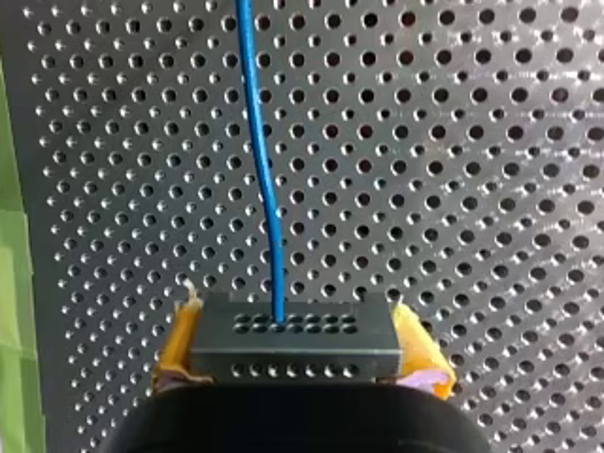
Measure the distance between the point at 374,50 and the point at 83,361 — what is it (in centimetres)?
29.6

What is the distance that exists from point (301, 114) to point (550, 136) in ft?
0.450

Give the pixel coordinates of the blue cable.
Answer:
(263,161)

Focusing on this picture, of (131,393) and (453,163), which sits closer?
(453,163)

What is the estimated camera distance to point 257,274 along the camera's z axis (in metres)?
0.367

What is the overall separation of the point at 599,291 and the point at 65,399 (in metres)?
0.375

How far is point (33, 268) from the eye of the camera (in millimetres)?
401

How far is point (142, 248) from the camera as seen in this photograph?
37.9cm

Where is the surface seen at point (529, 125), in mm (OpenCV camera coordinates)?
(122, -54, 312)

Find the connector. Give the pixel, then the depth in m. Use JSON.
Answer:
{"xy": [297, 350], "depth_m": 0.105}

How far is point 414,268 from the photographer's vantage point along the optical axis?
0.345m

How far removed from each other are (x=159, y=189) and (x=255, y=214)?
6.6cm

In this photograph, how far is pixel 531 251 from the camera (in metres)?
0.329

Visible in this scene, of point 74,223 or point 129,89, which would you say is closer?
point 129,89

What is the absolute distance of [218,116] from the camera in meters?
0.348

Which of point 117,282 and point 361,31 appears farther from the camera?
point 117,282

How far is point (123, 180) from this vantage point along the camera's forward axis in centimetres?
36.9

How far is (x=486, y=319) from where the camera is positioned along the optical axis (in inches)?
13.55

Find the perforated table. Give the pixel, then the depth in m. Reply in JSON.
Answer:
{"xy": [497, 142], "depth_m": 0.317}

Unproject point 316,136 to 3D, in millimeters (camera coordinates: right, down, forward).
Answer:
(8, -53, 336)
